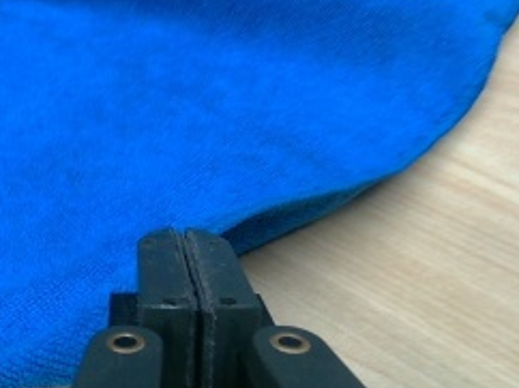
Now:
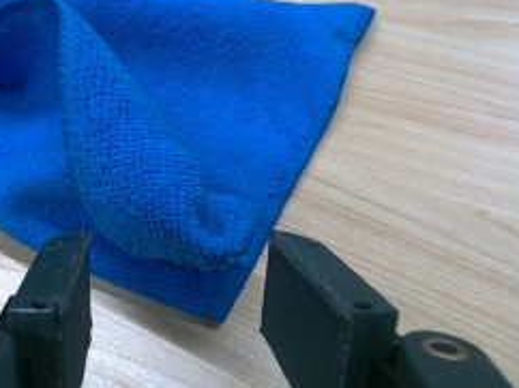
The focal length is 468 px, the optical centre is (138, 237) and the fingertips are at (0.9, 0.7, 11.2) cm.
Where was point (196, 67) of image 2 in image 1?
[331, 42]
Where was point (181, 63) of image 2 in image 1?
[316, 37]
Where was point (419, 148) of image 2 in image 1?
out of view
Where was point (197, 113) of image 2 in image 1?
[328, 89]
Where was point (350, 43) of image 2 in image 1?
[501, 27]
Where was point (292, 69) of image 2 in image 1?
[436, 48]
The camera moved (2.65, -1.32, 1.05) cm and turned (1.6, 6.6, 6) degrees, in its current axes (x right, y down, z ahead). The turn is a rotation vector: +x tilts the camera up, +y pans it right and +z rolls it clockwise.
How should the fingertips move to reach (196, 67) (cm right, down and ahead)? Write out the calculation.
Match in image 1: (331, 42)
Lens distortion: small
Corrected for the turn = (331, 42) rotated by (-1.6, -6.6, -6) degrees = (249, 49)
Shift in x = 249 − 196 = 53 px
Pixels from centre = 249 − 138 = 111 px
Depth = (focal length × move right − pixels from centre × move ahead) / shift = (468 × 2.65 − 111 × 1.05) / 53 = (1240.2 − 116.55) / 53 = 1123.65 / 53 = 21.2 cm
Right of the camera = (x − centre x) × depth / focal length = (196 − 138) × 21.2 / 468 = 2.6 cm
Down from the camera = (y − centre y) × depth / focal length = (67 − 237) × 21.2 / 468 = -7.7 cm
Offset = (right, down, depth) − fingertips = (2.6, -7.7, 21.2) − (0.9, 0.7, 11.2) = (1.7, -8.4, 10.0) cm
Is that point where the fingertips would close? no
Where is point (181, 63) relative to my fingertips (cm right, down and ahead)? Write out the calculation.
Match in image 1: (316, 37)
Lens distortion: small
Corrected for the turn = (316, 37) rotated by (-1.6, -6.6, -6) degrees = (235, 45)
Shift in x = 235 − 181 = 54 px
Pixels from centre = 235 − 138 = 97 px
Depth = (focal length × move right − pixels from centre × move ahead) / shift = (468 × 2.65 − 97 × 1.05) / 54 = (1240.2 − 101.85) / 54 = 1138.35 / 54 = 21.1 cm
Right of the camera = (x − centre x) × depth / focal length = (181 − 138) × 21.1 / 468 = 1.9 cm
Down from the camera = (y − centre y) × depth / focal length = (63 − 237) × 21.1 / 468 = -7.8 cm
Offset = (right, down, depth) − fingertips = (1.9, -7.8, 21.1) − (0.9, 0.7, 11.2) = (1.0, -8.5, 9.9) cm
Is that point where the fingertips would close? no
